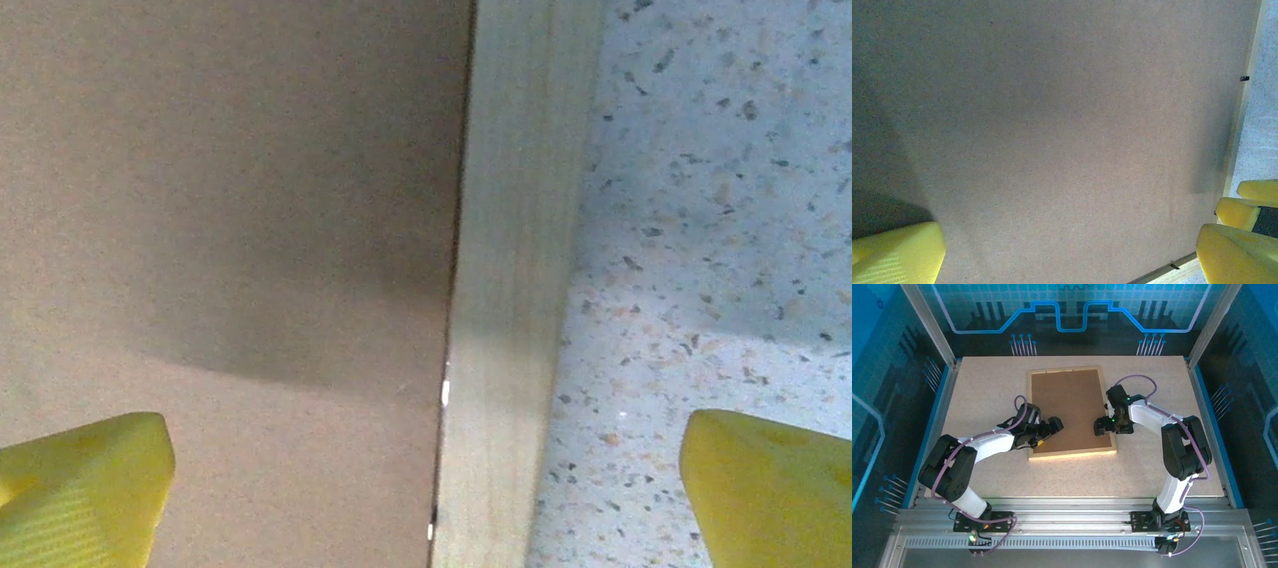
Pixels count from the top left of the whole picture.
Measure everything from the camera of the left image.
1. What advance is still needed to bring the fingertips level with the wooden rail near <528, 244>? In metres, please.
0.027 m
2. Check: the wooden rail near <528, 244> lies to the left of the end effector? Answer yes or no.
No
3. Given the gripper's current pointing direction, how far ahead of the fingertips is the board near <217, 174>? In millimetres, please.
46 mm
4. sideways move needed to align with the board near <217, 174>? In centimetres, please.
Left by 4.5 cm
